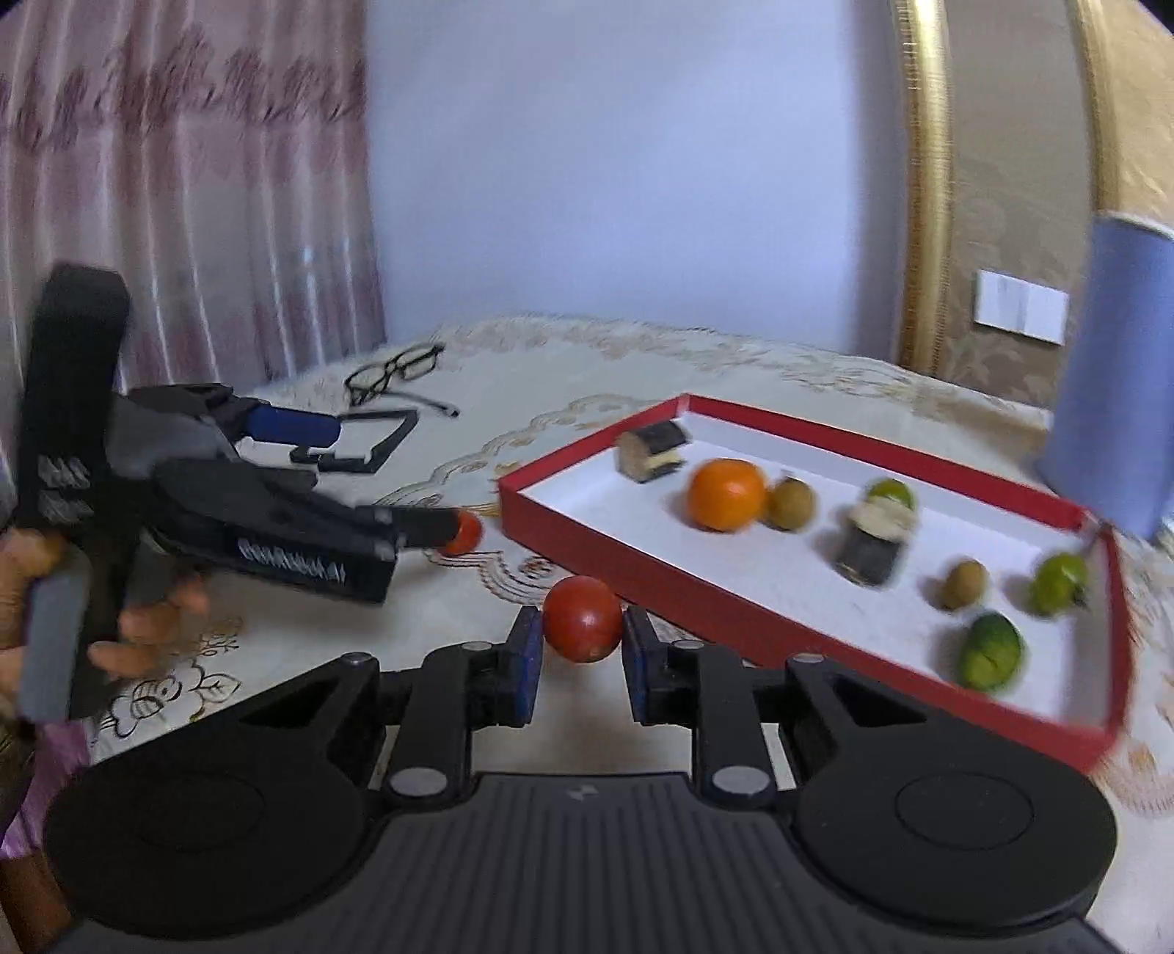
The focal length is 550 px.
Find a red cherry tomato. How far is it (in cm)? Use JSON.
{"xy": [580, 610], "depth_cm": 13.0}
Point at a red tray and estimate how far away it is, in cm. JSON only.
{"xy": [564, 492], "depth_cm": 33.2}
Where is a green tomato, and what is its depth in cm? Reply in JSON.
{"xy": [890, 488], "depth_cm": 26.5}
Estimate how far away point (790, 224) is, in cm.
85.4
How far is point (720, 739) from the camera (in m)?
0.065
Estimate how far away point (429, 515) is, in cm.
22.0
